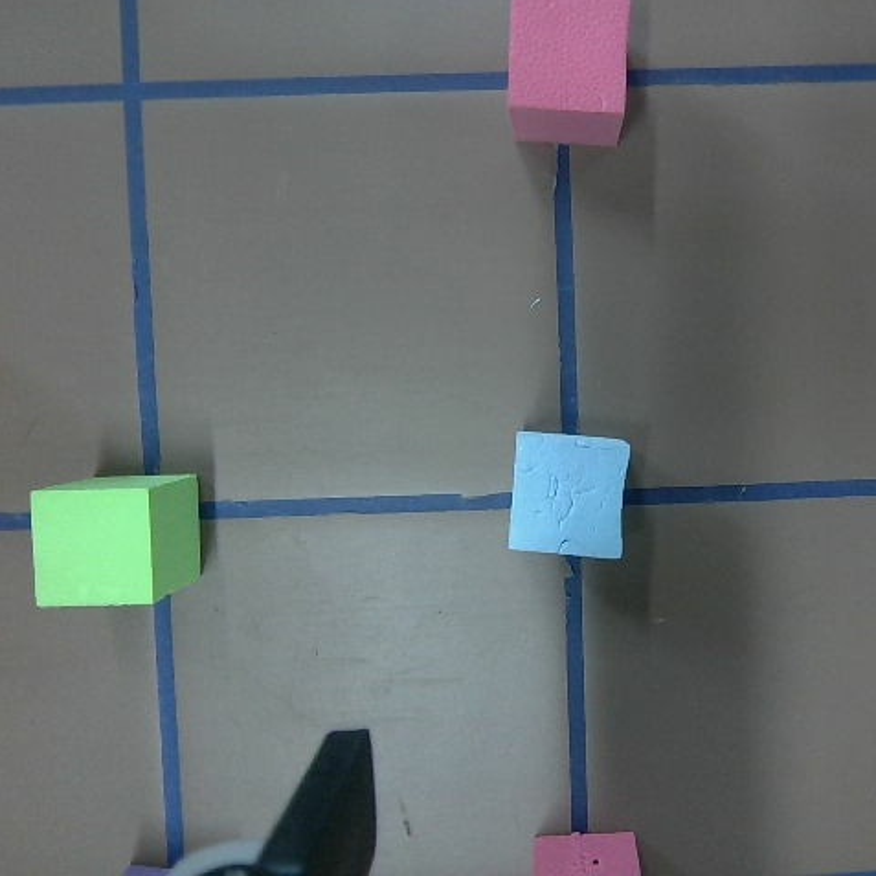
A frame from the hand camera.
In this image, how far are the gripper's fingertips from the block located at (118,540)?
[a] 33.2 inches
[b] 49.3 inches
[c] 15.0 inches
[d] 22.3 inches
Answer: [c] 15.0 inches
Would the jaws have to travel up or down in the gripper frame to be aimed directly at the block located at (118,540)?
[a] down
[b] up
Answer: [a] down
